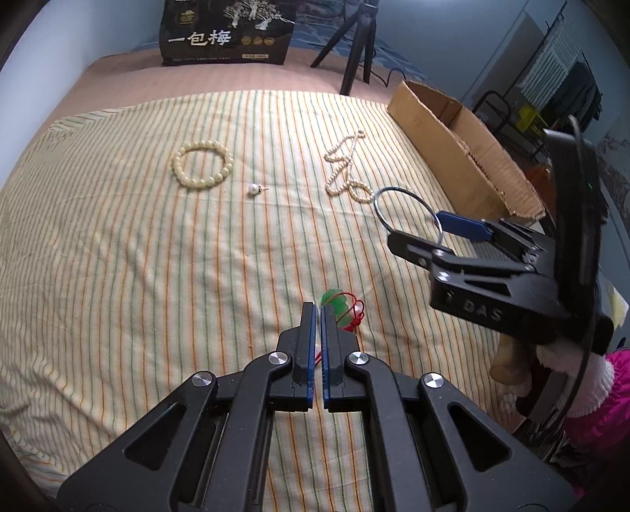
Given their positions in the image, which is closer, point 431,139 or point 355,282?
point 355,282

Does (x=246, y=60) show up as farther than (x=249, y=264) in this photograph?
Yes

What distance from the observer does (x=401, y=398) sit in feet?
0.20

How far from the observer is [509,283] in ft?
0.32

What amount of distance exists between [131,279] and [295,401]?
0.14 m

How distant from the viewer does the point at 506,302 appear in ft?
0.29

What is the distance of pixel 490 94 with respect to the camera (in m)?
1.37

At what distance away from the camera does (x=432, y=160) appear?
27.2 cm

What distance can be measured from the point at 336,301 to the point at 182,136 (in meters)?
0.22

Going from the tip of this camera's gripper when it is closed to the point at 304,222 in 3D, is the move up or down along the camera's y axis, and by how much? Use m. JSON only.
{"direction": "up", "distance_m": 0.056}

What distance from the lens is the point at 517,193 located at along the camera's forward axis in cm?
28.3

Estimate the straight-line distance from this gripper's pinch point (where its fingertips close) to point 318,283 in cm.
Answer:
4.2

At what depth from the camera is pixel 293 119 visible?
10.07 inches

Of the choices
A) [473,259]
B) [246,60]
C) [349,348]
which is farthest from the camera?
[246,60]

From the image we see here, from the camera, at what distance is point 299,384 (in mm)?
72

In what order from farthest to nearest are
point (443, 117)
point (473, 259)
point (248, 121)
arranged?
point (443, 117) → point (248, 121) → point (473, 259)

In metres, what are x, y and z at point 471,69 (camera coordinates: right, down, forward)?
(1.310, -1.508, 1.297)

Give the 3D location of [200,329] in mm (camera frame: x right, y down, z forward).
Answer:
(-74, 51, 136)

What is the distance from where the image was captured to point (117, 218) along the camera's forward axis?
14.6 centimetres

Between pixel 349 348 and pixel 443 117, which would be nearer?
pixel 349 348

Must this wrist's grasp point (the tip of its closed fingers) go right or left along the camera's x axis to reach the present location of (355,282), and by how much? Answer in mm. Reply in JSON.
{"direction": "right", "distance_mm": 30}

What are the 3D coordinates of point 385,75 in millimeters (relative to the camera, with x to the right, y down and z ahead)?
(168, -417, 458)

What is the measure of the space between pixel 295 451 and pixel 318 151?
260 millimetres

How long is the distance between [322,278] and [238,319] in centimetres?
6.6

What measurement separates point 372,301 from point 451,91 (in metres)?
2.27

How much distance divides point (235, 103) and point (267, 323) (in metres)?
0.26

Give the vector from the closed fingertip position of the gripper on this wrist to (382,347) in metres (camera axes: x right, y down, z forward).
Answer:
(0.048, 0.036, 0.030)
